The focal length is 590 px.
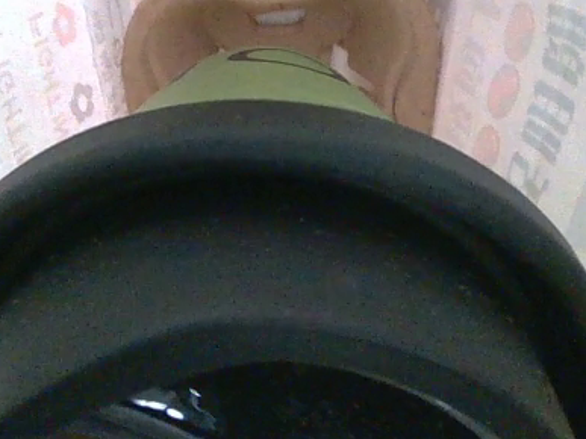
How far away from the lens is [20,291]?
0.060 meters

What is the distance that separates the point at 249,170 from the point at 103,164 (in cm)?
1.4

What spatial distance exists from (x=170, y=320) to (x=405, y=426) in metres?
0.034

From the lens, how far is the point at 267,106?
61mm

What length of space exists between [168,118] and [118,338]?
22 millimetres

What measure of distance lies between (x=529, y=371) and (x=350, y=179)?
0.081 feet

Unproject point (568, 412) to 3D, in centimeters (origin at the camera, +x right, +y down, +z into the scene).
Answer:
(3.4, 2.4, 7.8)

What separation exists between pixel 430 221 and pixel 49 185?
0.129 ft

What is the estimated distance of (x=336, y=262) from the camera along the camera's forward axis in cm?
5.5

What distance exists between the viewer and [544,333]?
7.1cm

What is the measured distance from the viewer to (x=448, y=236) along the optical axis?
0.065 metres

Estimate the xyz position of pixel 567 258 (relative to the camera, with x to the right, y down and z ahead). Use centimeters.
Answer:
(2.8, 0.4, 6.4)

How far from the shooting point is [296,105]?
0.062 meters

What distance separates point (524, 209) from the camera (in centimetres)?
6.3

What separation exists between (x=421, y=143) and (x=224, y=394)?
0.112ft

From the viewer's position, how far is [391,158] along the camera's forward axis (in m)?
0.058

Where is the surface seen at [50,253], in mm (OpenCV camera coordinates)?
(-26, 4, 61)

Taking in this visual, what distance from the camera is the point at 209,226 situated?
57 mm
